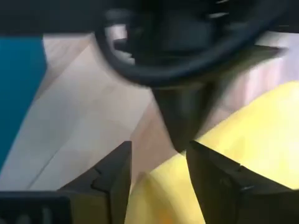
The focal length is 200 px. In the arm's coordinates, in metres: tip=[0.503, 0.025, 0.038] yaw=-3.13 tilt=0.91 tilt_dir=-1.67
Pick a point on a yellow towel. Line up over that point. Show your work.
Yellow towel: pixel (155, 187)
Spot straight below the gripper: (145, 171)
Error right in the image ~ 0.006 m
Error up in the image ~ -0.012 m
Image right, in the arm's axes = (cos(yaw), sin(yaw)) = (cos(-3.13), sin(-3.13)) = (-1.000, -0.012)
Image up, in the arm's axes = (-sin(yaw), cos(yaw)) = (0.012, -1.000)
Move = error right * image right + error up * image up = 0.006 * (-1.000, -0.012) + (-0.012) * (0.012, -1.000) = (-0.006, 0.012) m
Goal = tip + move = (0.503, 0.025) + (-0.006, 0.012) = (0.497, 0.037) m
Distance to move = sqrt((-0.006)**2 + 0.012**2) = 0.013 m
Lined up before the move (within 0.02 m)? 0.013 < 0.02, so yes
